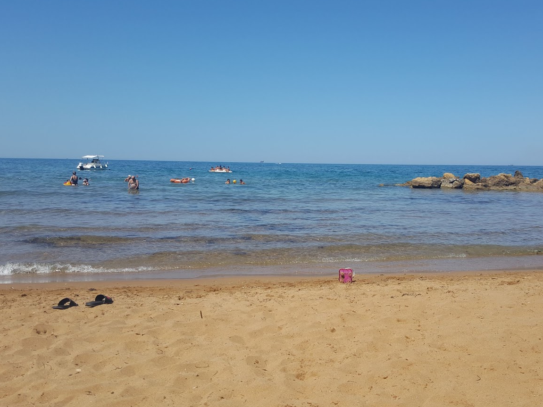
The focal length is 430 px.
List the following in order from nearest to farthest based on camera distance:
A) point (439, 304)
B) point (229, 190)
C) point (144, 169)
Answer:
point (439, 304) < point (229, 190) < point (144, 169)

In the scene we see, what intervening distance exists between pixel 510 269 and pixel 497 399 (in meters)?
5.98

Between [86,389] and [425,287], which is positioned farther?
[425,287]

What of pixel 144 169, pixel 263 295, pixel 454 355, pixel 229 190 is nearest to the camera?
pixel 454 355

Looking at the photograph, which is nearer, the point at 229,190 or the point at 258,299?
the point at 258,299

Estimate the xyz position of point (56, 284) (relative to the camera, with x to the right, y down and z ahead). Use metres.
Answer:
(-3.66, 1.40, 7.69)

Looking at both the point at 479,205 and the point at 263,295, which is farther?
the point at 479,205

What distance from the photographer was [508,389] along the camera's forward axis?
335 cm

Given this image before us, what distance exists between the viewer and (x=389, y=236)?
1178 centimetres

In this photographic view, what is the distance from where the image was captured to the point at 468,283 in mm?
6656

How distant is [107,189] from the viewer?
95.6 feet

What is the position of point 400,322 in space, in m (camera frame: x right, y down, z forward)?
(1.49, 1.37, 4.80)

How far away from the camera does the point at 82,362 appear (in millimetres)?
4252

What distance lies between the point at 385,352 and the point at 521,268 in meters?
5.84

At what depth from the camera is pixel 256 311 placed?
216 inches

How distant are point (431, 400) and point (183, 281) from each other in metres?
5.28

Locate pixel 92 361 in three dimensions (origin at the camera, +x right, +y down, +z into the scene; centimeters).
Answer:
(-170, 152, 426)

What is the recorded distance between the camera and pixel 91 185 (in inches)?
1315

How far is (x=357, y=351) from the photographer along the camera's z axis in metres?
4.19

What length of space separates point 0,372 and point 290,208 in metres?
15.2

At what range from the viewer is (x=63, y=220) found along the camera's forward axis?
14.3 meters

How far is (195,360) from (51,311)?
8.39 feet

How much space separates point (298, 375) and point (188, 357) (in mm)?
1128
